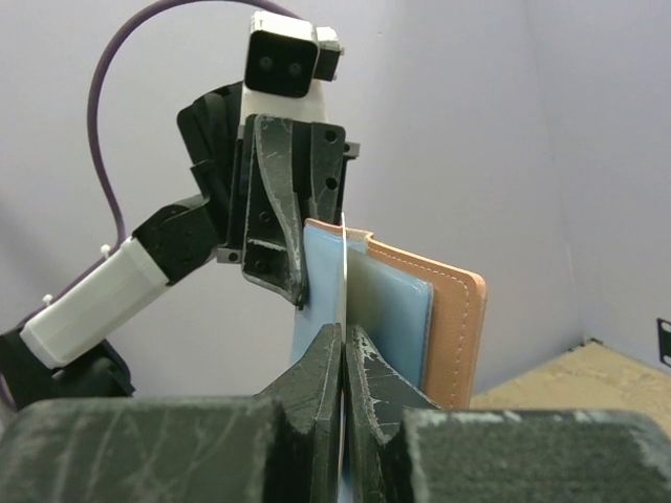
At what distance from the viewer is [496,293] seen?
0.91 metres

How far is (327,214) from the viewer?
0.26 meters

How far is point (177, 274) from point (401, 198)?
50.8 centimetres

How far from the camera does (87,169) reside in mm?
723

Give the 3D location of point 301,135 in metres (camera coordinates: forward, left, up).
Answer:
(0.281, 0.021, 0.071)

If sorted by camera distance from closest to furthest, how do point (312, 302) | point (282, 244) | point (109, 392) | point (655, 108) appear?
1. point (312, 302)
2. point (282, 244)
3. point (109, 392)
4. point (655, 108)

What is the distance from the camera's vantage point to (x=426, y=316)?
11.7 centimetres

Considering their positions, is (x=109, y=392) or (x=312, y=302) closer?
(x=312, y=302)

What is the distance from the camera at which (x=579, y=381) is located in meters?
0.82

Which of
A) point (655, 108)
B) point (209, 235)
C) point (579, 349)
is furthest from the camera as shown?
point (579, 349)

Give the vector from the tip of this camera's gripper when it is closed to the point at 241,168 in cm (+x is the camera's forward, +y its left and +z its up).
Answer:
(14.2, 6.2, 8.1)

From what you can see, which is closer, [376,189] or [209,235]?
[209,235]

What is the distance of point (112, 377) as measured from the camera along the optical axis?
1.612 ft

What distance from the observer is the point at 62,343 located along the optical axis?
438 mm

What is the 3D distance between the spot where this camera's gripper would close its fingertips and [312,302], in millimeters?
69

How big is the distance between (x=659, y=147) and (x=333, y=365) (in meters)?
0.77

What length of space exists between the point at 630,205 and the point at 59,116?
92.9cm

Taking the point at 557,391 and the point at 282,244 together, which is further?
the point at 557,391

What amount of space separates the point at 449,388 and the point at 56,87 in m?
0.79

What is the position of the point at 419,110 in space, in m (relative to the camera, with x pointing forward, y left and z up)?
(0.813, -0.151, 0.252)

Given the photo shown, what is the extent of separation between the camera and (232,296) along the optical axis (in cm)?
77.9

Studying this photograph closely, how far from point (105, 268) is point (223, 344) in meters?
0.40

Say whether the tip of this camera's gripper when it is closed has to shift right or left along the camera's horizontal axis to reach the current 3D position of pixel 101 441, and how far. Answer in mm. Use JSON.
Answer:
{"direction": "left", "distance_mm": 20}

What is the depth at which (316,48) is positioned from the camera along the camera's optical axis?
27.7cm

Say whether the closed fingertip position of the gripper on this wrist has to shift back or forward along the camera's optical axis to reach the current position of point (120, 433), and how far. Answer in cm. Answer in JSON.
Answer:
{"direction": "back", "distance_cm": 11.6}

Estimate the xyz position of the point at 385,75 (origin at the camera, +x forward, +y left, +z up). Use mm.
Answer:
(788, -87, 304)

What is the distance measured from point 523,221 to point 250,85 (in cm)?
75.0
